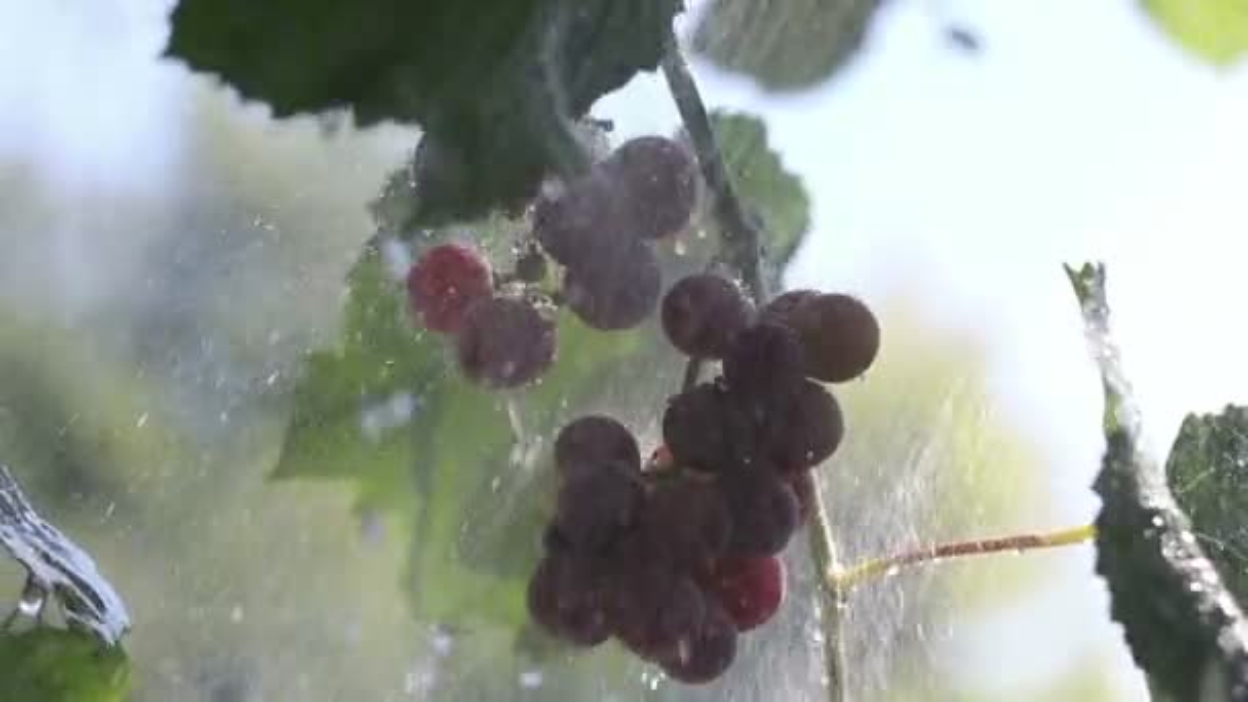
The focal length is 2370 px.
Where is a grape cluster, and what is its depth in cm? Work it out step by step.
Pixel: (703, 483)
Endpoints: (596, 643), (817, 294)
Size in the image = √((817 - 596)² + (643 - 294)²) = 413 px
Actual size ≈ 7.2 cm
Depth = focal length · actual size / size in the image = 2370 · 7.2 / 413 = 41.3 cm
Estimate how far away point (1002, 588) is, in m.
0.53
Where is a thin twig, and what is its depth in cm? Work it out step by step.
Pixel: (715, 173)
Endpoints: (668, 37), (762, 300)
Size in the image = √((762 - 668)² + (300 - 37)²) = 279 px
Actual size ≈ 5.1 cm
Depth = focal length · actual size / size in the image = 2370 · 5.1 / 279 = 43.3 cm
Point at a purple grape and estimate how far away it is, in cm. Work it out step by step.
Pixel: (705, 315)
Endpoints: (664, 329), (748, 300)
Size in the image = √((748 - 664)² + (329 - 300)²) = 89 px
Actual size ≈ 1.6 cm
Depth = focal length · actual size / size in the image = 2370 · 1.6 / 89 = 42.6 cm
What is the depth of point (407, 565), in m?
0.50
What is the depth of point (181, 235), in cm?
49.4
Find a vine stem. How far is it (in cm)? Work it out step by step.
Pixel: (959, 553)
Endpoints: (828, 575), (1095, 528)
Size in the image = √((1095 - 828)² + (575 - 528)²) = 271 px
Actual size ≈ 5.2 cm
Depth = focal length · actual size / size in the image = 2370 · 5.2 / 271 = 45.5 cm
